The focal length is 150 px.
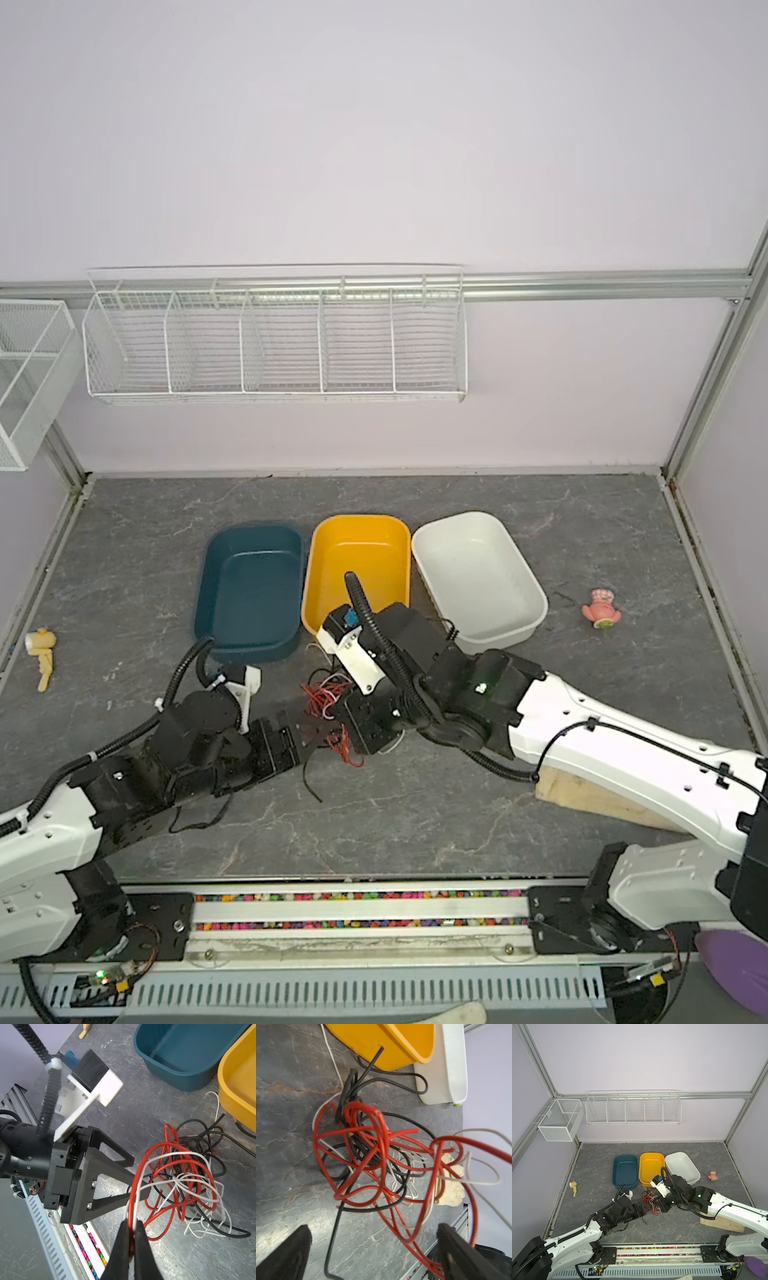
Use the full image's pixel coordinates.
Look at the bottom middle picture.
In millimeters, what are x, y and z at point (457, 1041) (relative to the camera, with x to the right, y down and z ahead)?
(173, -246, 366)

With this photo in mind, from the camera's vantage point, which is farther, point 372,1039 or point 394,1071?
point 394,1071

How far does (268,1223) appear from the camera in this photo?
11.1 centimetres

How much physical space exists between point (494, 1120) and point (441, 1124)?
0.322m

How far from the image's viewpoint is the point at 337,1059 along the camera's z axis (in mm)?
161

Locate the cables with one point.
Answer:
[373,1156]

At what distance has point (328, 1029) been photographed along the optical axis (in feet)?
0.499

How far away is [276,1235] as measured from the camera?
0.116 meters

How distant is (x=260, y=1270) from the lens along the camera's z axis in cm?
5.7

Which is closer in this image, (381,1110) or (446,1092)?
(381,1110)

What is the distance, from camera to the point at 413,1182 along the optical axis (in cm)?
29.5

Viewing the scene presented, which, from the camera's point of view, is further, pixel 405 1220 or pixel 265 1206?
pixel 405 1220

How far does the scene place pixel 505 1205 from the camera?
0.601 meters

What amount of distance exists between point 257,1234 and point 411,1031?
292 millimetres

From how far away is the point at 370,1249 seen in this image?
201mm

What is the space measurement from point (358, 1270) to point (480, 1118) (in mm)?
671

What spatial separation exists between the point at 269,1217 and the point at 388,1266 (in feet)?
0.643

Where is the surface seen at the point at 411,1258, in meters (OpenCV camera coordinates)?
(0.049, 0.186, 0.287)
